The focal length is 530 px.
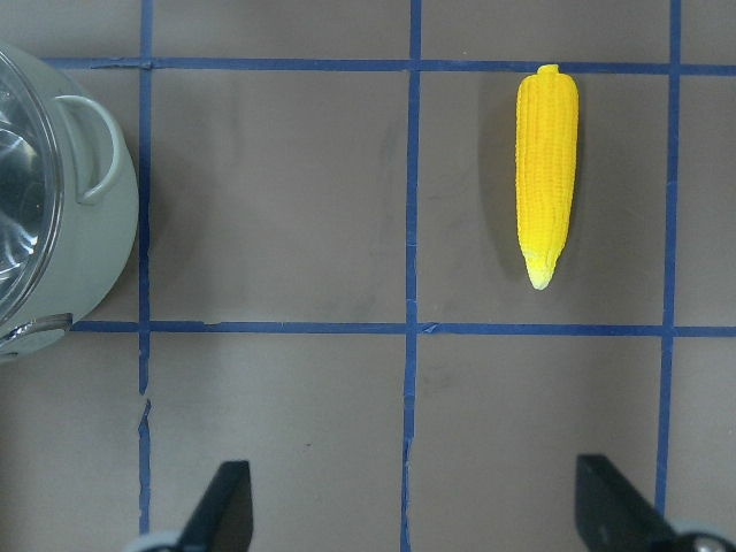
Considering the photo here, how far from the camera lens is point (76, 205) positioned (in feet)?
1.187

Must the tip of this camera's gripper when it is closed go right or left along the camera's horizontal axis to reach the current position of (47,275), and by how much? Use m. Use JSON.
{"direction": "left", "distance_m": 0.231}

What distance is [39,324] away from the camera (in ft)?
1.293

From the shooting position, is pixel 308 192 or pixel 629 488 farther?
pixel 308 192

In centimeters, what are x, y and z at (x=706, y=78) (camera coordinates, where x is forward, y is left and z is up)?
(48.0, -30.5, 18.0)

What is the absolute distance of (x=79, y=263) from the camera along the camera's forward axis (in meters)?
0.385

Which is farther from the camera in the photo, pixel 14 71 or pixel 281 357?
pixel 281 357

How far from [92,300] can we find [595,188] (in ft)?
1.461

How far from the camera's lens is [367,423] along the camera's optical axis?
19.44 inches

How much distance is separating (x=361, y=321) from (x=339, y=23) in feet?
0.880

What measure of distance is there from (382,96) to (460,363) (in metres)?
0.254

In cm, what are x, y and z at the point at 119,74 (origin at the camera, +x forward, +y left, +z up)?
(47.7, 22.4, 18.3)

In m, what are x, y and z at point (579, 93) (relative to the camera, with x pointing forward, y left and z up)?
(0.481, -0.189, 0.166)

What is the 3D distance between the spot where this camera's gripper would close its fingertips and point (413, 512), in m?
0.375

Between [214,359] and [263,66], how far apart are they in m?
0.269

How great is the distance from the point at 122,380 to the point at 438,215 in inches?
12.86

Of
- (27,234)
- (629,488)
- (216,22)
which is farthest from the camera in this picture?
(216,22)

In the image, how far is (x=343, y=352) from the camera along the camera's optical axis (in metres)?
0.491

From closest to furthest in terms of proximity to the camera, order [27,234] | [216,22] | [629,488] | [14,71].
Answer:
[629,488]
[14,71]
[27,234]
[216,22]

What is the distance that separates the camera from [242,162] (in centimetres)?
48.2

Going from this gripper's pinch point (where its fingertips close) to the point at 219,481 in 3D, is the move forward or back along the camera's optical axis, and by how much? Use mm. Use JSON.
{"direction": "back", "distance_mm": 28}

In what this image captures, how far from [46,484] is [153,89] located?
1.240ft

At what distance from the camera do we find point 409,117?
48.1 cm

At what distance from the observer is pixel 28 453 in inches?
19.40

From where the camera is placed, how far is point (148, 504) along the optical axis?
49.6 centimetres

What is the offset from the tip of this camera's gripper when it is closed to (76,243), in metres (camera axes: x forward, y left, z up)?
(0.212, 0.217, 0.082)
